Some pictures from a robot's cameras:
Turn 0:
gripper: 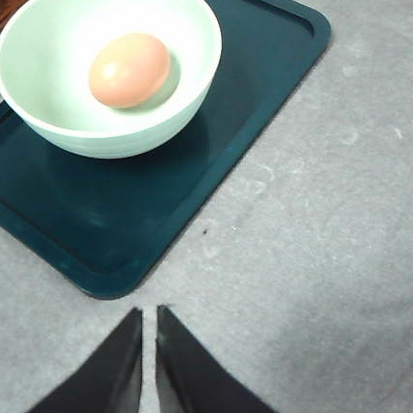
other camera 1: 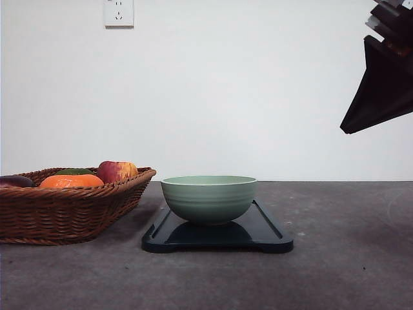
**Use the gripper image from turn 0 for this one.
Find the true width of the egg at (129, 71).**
That'd be about 5.6 centimeters.

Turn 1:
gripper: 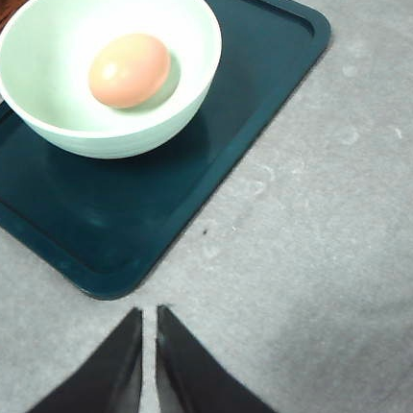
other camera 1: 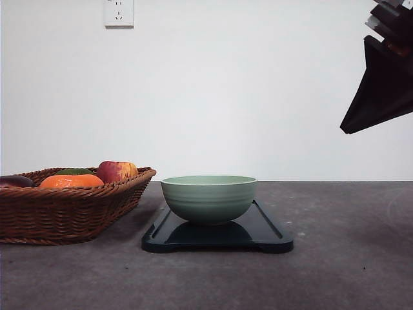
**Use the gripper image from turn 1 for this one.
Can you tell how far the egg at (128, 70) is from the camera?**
Estimated at 27.3 centimeters.

